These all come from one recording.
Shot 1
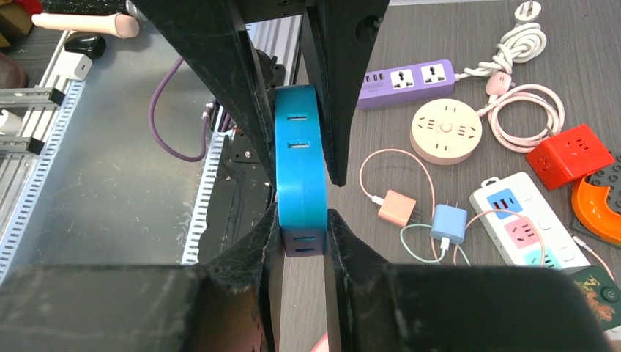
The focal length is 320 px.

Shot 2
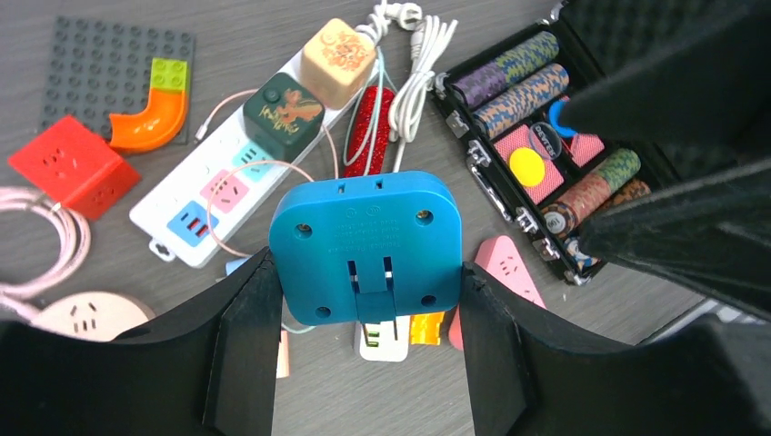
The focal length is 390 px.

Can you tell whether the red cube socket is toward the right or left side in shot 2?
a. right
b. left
b
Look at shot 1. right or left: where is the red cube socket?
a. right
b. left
a
